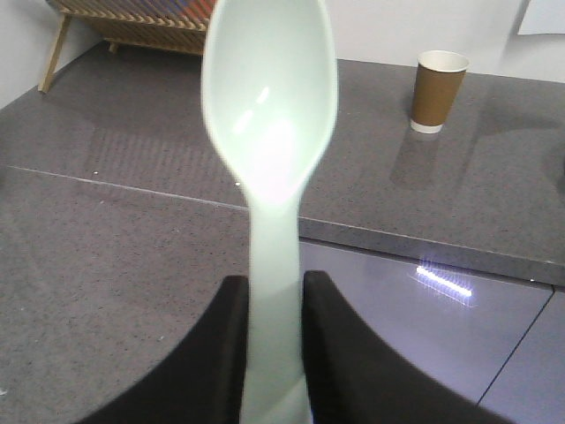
Q: camera to point (286, 69) distance pls
Give it in inches. Round it. Just the number.
A: 6
Q: what depth is the spoon at (269, 115) at
Give it in inches. Round it. Just the number.
A: 5
Q: Roughly how far is point (257, 82) from point (407, 42) in the actual scene, in inches? Round it. Just the number.
A: 40
Q: Need depth of point (257, 82) from the camera. Give it in inches. Round it. Just the number.
A: 6
Q: From where the camera is, is point (288, 195) the more distant one compared to point (390, 219)?
A: no
Q: is the camera less than 4 inches away from point (305, 83)
A: no
Q: How far is point (407, 42) from me, looking through this camera, in inches? Round it. Just the number.
A: 41
Q: Say how far the spoon at (269, 115) is from point (396, 235). Give it in inches. Round it. Just the number.
A: 21
